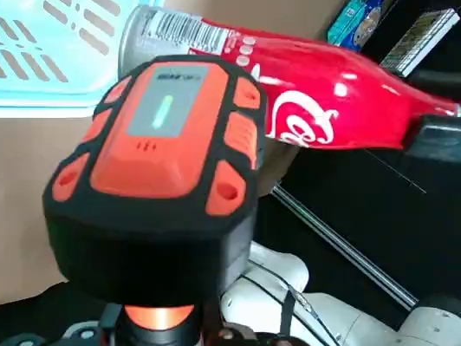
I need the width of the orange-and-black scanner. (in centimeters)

6.3 cm.

